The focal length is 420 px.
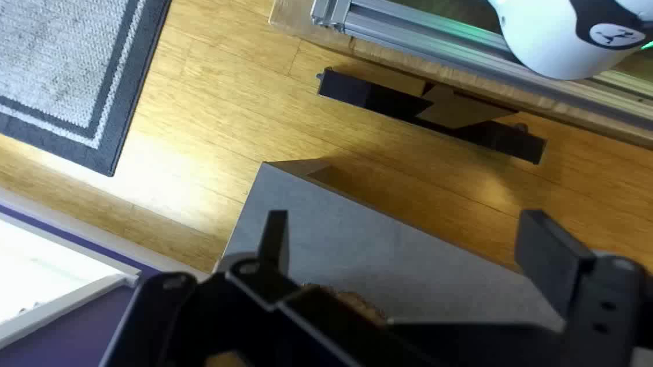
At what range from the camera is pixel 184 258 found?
134.2 cm

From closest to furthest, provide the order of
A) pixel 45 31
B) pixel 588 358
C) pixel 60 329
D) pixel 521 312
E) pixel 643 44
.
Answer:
pixel 588 358
pixel 643 44
pixel 521 312
pixel 60 329
pixel 45 31

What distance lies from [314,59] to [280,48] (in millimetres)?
109

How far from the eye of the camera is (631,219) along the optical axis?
1.190 meters

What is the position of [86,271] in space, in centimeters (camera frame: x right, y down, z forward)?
(-68.7, 25.2, 121.1)

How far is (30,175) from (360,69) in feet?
3.664

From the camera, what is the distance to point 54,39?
1.329 m

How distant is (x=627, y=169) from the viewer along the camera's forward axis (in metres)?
1.185

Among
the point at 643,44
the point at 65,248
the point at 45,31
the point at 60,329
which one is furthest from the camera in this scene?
the point at 45,31

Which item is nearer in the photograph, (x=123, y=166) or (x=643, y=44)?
(x=643, y=44)

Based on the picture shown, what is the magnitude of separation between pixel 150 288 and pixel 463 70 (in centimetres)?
44.3

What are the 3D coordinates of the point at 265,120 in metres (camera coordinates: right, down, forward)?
(-0.184, -0.192, 1.285)

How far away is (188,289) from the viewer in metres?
0.107

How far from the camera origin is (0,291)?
41.88 inches

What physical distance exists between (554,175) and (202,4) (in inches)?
45.06

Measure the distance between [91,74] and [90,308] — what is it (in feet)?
2.482

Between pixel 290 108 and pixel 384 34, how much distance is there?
33.25 inches

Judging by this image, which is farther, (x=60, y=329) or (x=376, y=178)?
(x=376, y=178)

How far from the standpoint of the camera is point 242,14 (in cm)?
127.0

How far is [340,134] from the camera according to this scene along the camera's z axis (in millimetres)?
1261

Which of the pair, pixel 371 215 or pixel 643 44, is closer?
pixel 643 44

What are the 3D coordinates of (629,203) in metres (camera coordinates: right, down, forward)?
(0.840, 0.054, 1.188)

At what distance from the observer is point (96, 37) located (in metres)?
1.316
